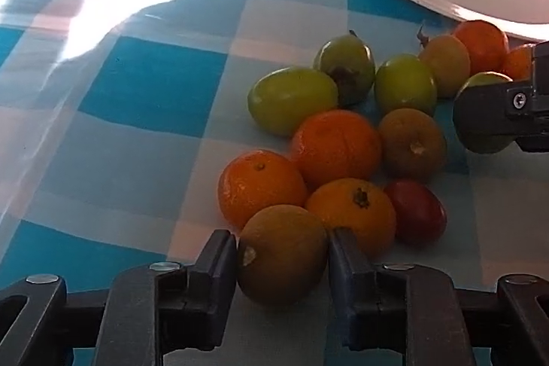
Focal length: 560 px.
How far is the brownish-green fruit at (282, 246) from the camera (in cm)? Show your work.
True size ≈ 2.8 cm
Edge pixels: (281, 308), (284, 205)
Size in the image = √((284 - 281)² + (308 - 205)²) = 103 px
Depth = focal length · true size / size in the image = 560 · 2.8 / 103 = 15.2 cm
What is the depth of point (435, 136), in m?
0.210
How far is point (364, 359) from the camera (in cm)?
16.3
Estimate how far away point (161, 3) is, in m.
0.300
